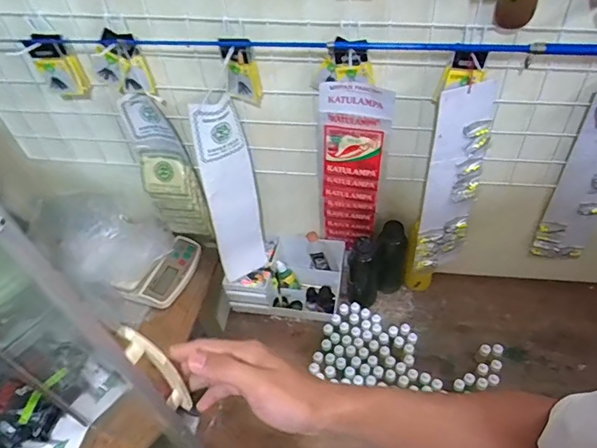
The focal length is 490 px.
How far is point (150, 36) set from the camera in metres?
0.739

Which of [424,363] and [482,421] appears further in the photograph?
[424,363]

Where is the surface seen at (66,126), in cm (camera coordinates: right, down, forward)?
(-40.9, -17.3, 90.6)

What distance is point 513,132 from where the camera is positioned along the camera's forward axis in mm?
751

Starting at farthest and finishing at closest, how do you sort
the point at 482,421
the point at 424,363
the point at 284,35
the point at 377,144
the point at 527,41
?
the point at 424,363 > the point at 377,144 > the point at 284,35 > the point at 527,41 > the point at 482,421

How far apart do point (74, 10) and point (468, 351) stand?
882mm

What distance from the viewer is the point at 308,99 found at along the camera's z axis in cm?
76.8

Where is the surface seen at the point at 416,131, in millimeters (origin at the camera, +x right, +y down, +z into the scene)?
(194, -150, 785)

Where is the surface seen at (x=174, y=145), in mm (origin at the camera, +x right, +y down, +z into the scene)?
(-215, -137, 876)

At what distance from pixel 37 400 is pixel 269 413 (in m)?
0.516

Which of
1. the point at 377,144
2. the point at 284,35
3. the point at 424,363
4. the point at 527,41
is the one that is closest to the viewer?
the point at 527,41

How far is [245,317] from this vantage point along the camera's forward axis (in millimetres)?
1034

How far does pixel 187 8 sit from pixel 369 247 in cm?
49.4

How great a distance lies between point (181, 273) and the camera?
0.984 m

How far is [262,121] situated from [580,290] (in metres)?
0.735

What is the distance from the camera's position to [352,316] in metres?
0.958

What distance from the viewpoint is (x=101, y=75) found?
31.26 inches

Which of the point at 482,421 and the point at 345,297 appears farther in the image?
the point at 345,297

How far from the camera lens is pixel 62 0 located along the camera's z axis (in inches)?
28.60

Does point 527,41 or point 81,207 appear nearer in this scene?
point 527,41

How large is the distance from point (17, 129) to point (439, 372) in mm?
891

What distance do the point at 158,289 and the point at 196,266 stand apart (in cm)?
8.5

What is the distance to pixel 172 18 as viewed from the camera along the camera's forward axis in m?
0.709
